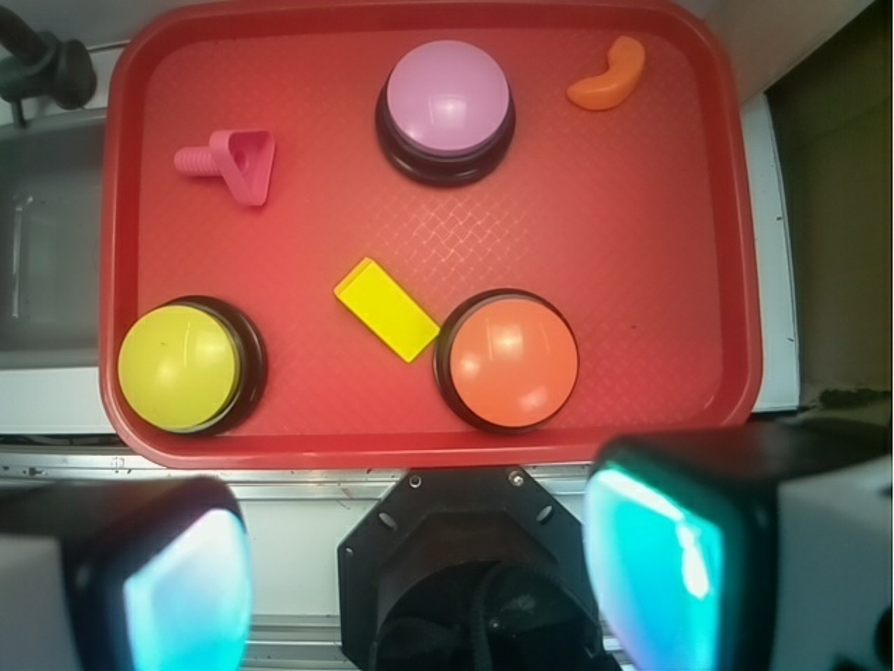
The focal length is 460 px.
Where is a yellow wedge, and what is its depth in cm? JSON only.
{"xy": [387, 308], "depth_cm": 28.6}
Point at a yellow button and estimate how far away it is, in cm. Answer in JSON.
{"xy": [180, 368], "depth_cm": 25.2}
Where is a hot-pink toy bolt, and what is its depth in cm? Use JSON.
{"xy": [231, 161], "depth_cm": 27.4}
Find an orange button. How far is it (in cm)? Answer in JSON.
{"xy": [509, 358], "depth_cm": 25.2}
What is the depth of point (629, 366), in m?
0.295
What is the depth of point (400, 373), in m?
0.294
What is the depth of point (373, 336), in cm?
29.5
